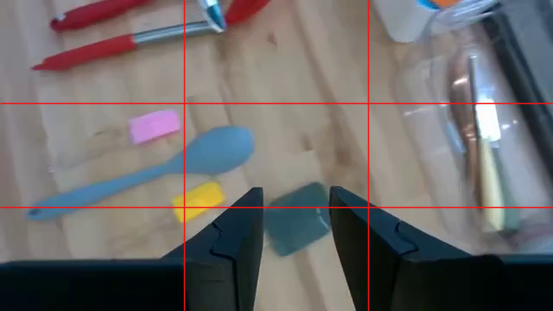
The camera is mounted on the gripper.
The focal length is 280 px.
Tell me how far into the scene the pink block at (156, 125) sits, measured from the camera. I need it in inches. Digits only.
13.5
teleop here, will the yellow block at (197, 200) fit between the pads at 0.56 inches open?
No
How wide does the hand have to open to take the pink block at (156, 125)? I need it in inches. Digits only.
1.3
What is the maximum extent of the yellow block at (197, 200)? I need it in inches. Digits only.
2.4
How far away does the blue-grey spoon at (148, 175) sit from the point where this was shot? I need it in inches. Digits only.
13.2
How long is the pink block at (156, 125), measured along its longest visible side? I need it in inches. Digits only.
2.4
